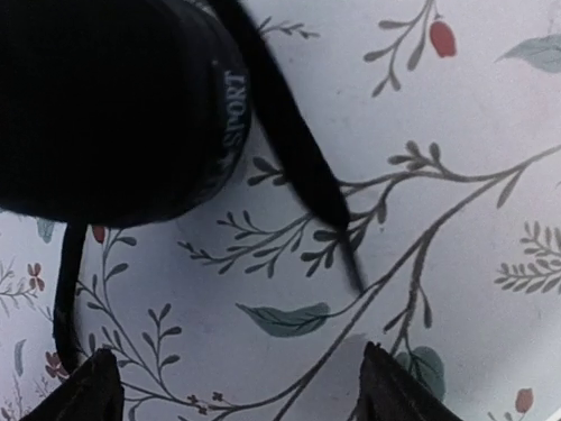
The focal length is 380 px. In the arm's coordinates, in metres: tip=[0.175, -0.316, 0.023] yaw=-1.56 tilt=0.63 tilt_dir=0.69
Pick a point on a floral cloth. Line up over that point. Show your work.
Floral cloth: at (433, 36)
Spot straight below the gripper: (264, 346)
Gap right in the image ≈ 0.051 m
Gap up in the image ≈ 0.088 m
Image right, in the arm's axes = (cos(yaw), sin(yaw)) = (cos(-1.56), sin(-1.56)) = (0.011, -1.000)
Image up, in the arm's axes = (-sin(yaw), cos(yaw)) = (1.000, 0.011)
Move = gap right × image right + gap up × image up = 0.051 × (0.011, -1.000) + 0.088 × (1.000, 0.011) = (0.089, -0.050) m
Target = tip + move = (0.175, -0.316) + (0.089, -0.050) = (0.264, -0.366) m
Distance to move = √(0.089² + (-0.050)²) = 0.102 m
Already lined up (within 0.02 m)? 0.102 ≥ 0.02, so no
